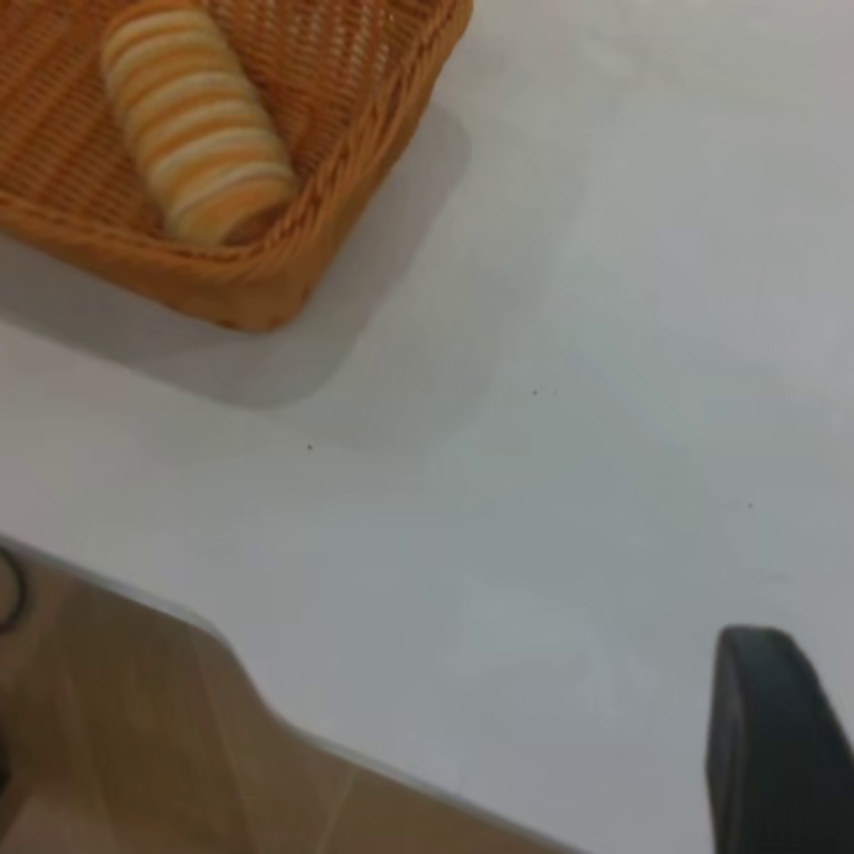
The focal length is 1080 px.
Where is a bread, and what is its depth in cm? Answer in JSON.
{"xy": [196, 125], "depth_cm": 47.5}
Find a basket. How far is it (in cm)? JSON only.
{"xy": [356, 161], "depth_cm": 42.6}
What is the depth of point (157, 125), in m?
0.478
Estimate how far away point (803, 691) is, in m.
0.107
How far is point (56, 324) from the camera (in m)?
0.491
